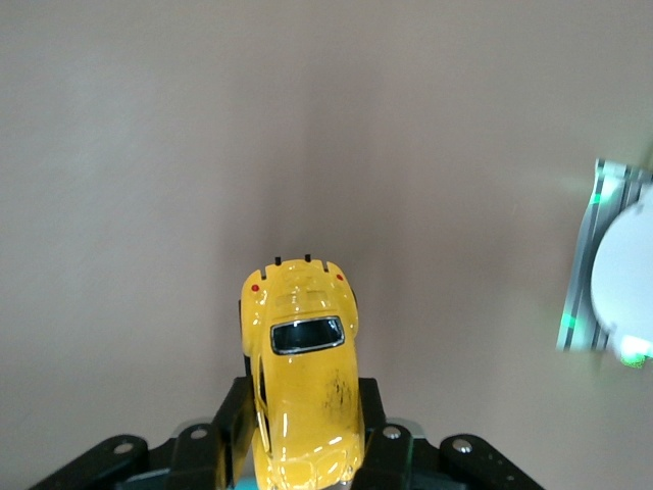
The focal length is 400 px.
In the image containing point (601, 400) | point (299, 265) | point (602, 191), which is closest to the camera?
point (299, 265)

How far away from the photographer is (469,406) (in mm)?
384

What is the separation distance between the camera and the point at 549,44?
0.354 m

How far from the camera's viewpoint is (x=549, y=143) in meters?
0.368

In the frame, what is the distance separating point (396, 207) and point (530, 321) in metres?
0.190

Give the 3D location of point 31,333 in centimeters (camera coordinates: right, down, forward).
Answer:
(-19.9, 5.6, 26.1)

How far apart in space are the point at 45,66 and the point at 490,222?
355mm

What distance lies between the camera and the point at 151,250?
10.88 inches

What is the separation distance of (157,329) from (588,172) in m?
0.417

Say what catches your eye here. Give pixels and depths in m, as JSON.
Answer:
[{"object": "yellow beetle car", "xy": [303, 363], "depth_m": 0.137}]

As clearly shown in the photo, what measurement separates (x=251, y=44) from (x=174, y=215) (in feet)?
0.435

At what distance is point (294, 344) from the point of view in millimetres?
137

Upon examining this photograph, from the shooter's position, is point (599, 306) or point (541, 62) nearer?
point (541, 62)

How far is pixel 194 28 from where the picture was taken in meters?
0.265

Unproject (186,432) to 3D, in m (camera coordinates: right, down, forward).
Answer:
(-0.043, 0.054, 0.117)

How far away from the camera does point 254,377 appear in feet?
0.477

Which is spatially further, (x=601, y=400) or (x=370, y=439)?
(x=601, y=400)

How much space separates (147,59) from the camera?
10.23 inches
